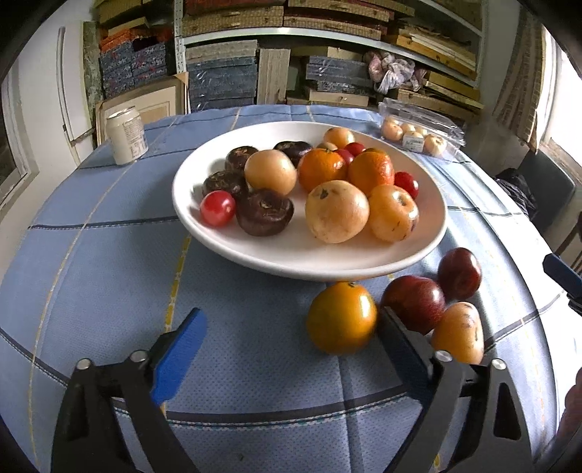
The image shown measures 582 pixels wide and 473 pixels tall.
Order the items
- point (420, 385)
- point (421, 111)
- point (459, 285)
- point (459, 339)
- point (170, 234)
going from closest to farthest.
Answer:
point (420, 385), point (459, 339), point (459, 285), point (170, 234), point (421, 111)

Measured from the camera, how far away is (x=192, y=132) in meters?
0.35

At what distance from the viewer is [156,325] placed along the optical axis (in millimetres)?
122

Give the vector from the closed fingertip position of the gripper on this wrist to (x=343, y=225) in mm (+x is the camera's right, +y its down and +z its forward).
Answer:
(32, -49, 9)

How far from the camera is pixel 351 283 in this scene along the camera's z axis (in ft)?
0.37

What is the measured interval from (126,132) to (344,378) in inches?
15.74

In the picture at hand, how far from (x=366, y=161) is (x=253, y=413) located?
0.653ft

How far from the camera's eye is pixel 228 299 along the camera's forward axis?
140mm

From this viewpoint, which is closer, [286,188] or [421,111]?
[286,188]

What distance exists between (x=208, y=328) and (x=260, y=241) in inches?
2.80

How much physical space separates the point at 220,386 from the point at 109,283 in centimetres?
12.5

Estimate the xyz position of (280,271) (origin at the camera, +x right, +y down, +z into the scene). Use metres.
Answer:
(-0.006, 0.012, 0.112)

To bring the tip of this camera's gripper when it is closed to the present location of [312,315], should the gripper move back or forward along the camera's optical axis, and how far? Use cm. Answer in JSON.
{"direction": "back", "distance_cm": 1.9}

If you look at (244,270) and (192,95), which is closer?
(244,270)

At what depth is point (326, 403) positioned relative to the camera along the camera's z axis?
0.328 feet

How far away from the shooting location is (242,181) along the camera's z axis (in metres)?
0.18

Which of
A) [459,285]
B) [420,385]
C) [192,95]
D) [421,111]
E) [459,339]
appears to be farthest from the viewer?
[192,95]

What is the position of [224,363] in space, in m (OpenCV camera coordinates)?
(-0.039, 0.066, 0.112)

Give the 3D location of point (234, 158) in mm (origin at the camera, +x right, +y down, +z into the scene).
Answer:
(-59, -91, 211)

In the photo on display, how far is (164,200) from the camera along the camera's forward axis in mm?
207

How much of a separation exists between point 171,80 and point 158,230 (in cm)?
120.0

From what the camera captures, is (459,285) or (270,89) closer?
(459,285)

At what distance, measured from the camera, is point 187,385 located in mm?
100

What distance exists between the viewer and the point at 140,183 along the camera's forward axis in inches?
9.14

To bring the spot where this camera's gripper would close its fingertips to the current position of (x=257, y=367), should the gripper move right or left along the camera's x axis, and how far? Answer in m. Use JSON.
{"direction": "left", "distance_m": 0.020}

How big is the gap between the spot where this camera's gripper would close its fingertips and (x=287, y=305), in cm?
1.0

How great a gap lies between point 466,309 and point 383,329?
2.34 inches
